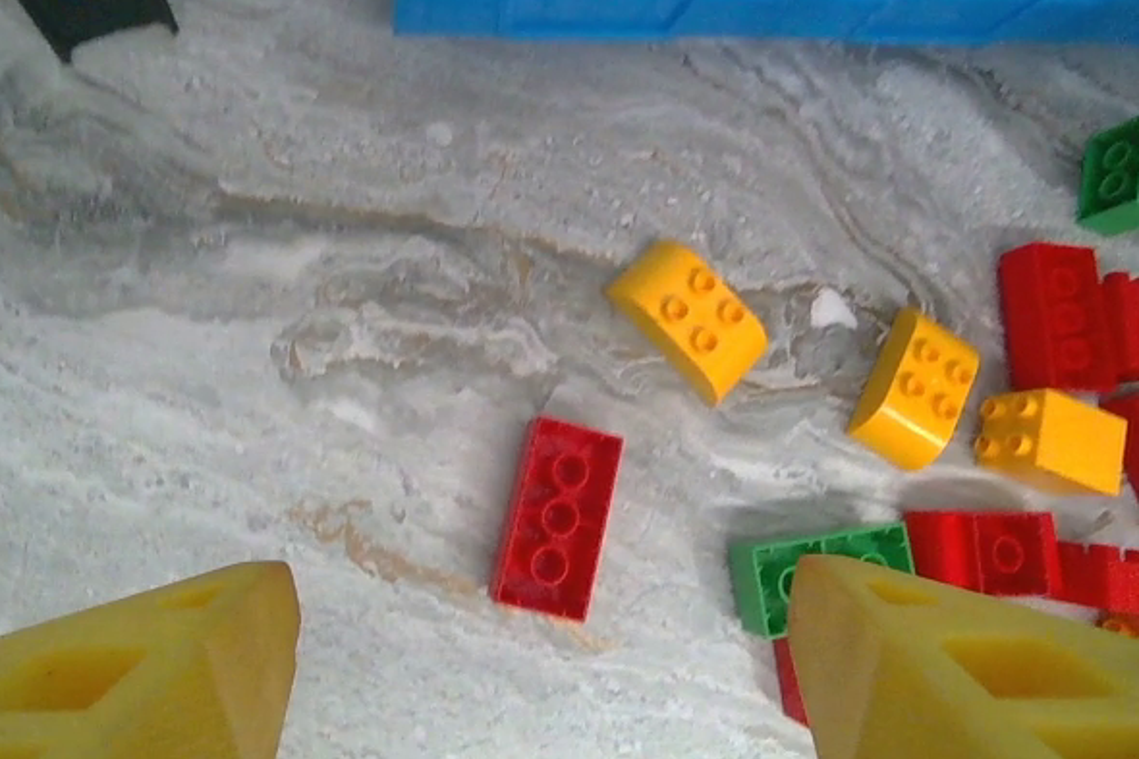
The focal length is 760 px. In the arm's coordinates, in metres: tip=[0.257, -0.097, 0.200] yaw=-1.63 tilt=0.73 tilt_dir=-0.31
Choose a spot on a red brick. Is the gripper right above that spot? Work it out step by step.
Red brick: pixel (558, 514)
Where the gripper would land: (430, 548)
Gap right in the image ≈ 0.041 m
Gap up in the image ≈ 0.011 m
Image right, in the arm's axes = (cos(yaw), sin(yaw)) = (cos(-1.63), sin(-1.63)) = (-0.059, -0.998)
Image up, in the arm's axes = (-sin(yaw), cos(yaw)) = (0.998, -0.059)
Move = gap right × image right + gap up × image up = 0.041 × (-0.059, -0.998) + 0.011 × (0.998, -0.059) = (0.009, -0.042) m
New position = tip + move = (0.257, -0.097) + (0.009, -0.042) = (0.266, -0.139) m
Distance to move = √(0.009² + (-0.042)²) = 0.043 m
Lined up (within 0.02 m)? 0.043 ≥ 0.02, so no
